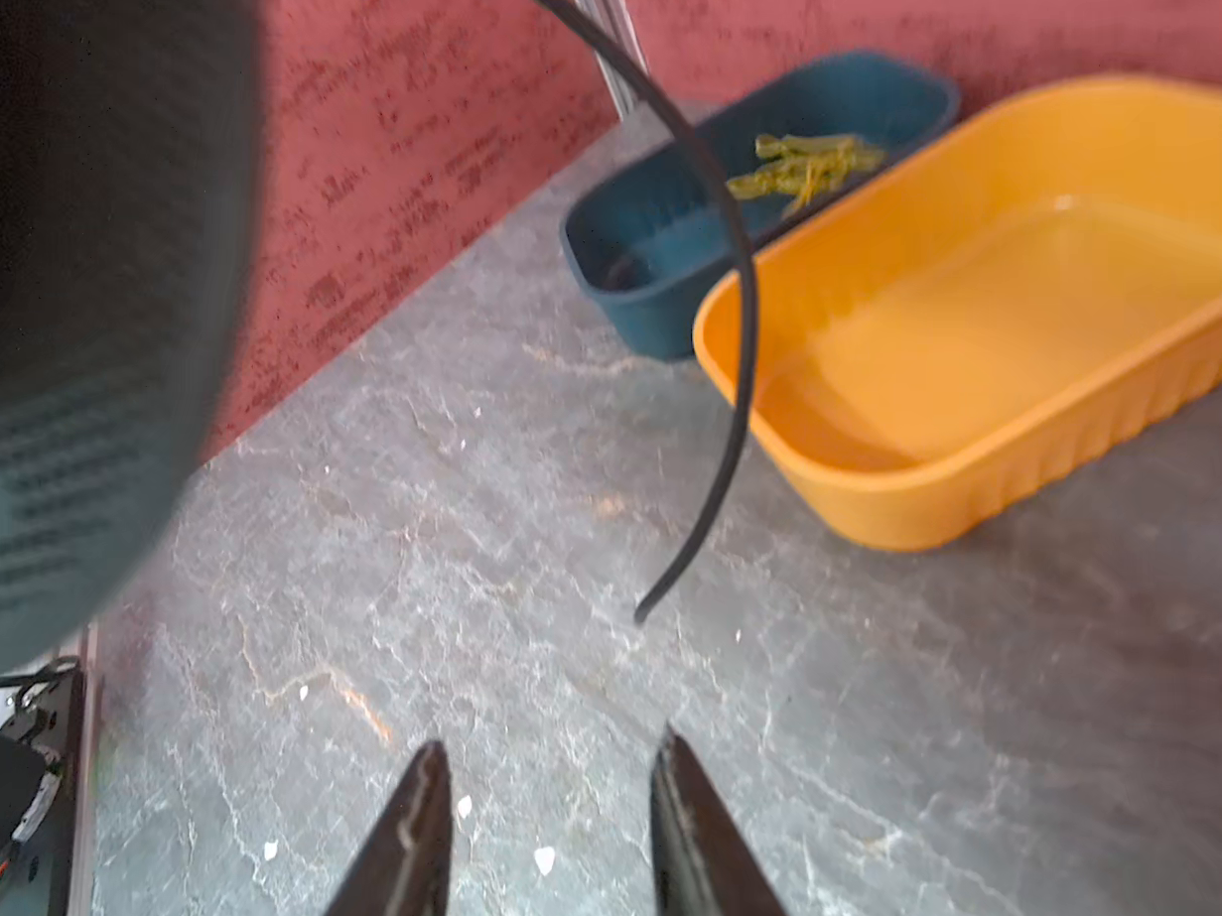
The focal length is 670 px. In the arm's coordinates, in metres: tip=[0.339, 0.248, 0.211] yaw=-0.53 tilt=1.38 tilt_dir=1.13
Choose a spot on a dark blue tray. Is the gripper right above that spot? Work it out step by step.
Dark blue tray: pixel (639, 305)
Going straight down, the gripper lands: below the image
Offset right in the image ≈ 0.009 m
Offset up in the image ≈ 0.305 m
Image right, in the arm's axes = (cos(yaw), sin(yaw)) = (cos(-0.53), sin(-0.53)) = (0.863, -0.506)
Image up, in the arm's axes = (-sin(yaw), cos(yaw)) = (0.506, 0.863)
Move = offset right · image right + offset up · image up = 0.009 · (0.863, -0.506) + 0.305 · (0.506, 0.863) = (0.162, 0.259) m
Target = tip + move = (0.339, 0.248) + (0.162, 0.259) = (0.501, 0.507) m
Length of the move = √(0.162² + 0.259²) = 0.305 m
Lined up (within 0.02 m)? 0.305 ≥ 0.02, so no
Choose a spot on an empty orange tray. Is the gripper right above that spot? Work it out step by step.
Empty orange tray: pixel (1014, 347)
Going straight down, the gripper lands: below the image
Offset right in the image ≈ 0.175 m
Offset up in the image ≈ 0.229 m
Image right, in the arm's axes = (cos(yaw), sin(yaw)) = (cos(-0.53), sin(-0.53)) = (0.863, -0.506)
Image up, in the arm's axes = (-sin(yaw), cos(yaw)) = (0.506, 0.863)
Move = offset right · image right + offset up · image up = 0.175 · (0.863, -0.506) + 0.229 · (0.506, 0.863) = (0.267, 0.109) m
Target = tip + move = (0.339, 0.248) + (0.267, 0.109) = (0.606, 0.357) m
Length of the move = √(0.267² + 0.109²) = 0.288 m
Lined up (within 0.02 m)? 0.288 ≥ 0.02, so no
